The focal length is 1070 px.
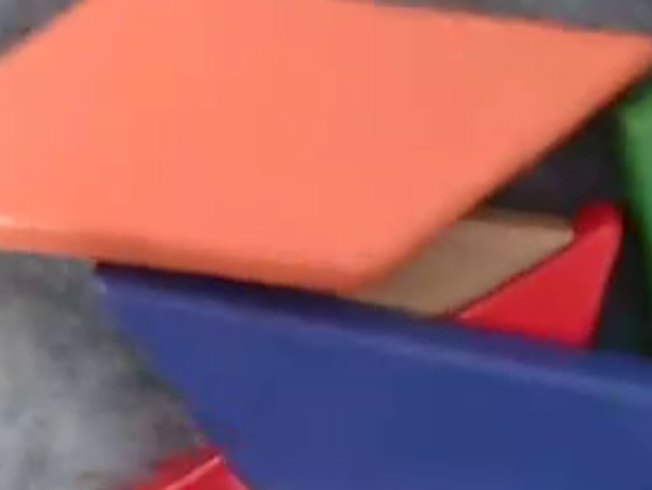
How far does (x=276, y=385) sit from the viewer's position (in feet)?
0.326

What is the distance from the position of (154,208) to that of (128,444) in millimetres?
44

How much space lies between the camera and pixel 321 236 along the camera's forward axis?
0.083m

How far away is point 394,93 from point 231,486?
45mm

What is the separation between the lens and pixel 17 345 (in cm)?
11.3

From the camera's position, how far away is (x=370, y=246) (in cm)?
8.3

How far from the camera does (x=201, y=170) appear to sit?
0.282ft

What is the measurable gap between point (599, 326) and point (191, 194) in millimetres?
51

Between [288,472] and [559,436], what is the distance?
0.085 feet

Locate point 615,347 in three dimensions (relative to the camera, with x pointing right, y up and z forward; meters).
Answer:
(0.030, -0.011, 0.116)

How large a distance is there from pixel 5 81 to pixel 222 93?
0.018 metres

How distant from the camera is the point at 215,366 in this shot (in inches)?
3.87

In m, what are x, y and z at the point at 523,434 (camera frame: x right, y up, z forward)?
(0.019, -0.018, 0.102)

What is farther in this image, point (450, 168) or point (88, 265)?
point (88, 265)

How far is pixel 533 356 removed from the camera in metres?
0.101

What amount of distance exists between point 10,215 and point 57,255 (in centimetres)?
2.7

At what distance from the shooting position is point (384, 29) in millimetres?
94

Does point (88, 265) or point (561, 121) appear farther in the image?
point (88, 265)

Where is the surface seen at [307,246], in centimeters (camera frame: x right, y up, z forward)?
(-0.1, 0.0, 8.3)

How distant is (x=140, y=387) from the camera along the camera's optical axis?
0.116 meters
